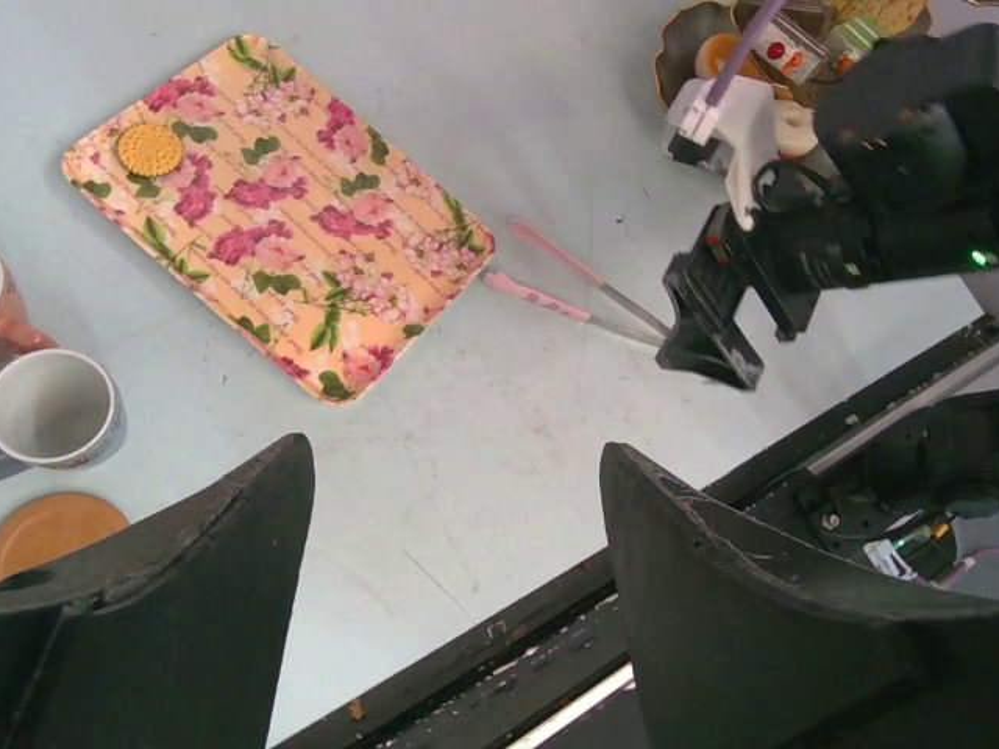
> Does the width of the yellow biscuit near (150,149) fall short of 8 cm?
Yes
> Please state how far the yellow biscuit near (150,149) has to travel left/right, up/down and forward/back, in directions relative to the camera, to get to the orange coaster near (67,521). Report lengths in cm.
Left 1.2 cm, down 28.0 cm, back 9.3 cm
